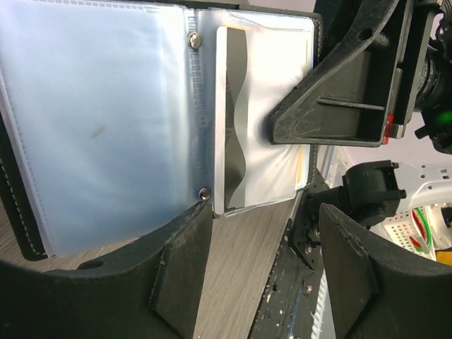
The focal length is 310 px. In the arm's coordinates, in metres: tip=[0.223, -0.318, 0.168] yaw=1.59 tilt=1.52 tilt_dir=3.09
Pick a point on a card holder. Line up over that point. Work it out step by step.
Card holder: pixel (94, 109)
Spot straight below the gripper: (243, 215)
Offset right in the image ~ -0.080 m
Offset up in the image ~ 0.012 m
Image right, in the arm's axes = (cos(yaw), sin(yaw)) = (cos(1.59), sin(1.59)) = (-0.019, 1.000)
Image up, in the arm's axes = (-sin(yaw), cos(yaw)) = (-1.000, -0.019)
Move = offset right * image right + offset up * image up = -0.080 * (-0.019, 1.000) + 0.012 * (-1.000, -0.019) = (-0.010, -0.080) m
New position = tip + move = (0.223, -0.318) + (-0.010, -0.080) = (0.213, -0.398) m
Length of the move = sqrt((-0.010)**2 + (-0.080)**2) = 0.081 m
Lined up to begin with (within 0.02 m)? 0.081 >= 0.02, so no
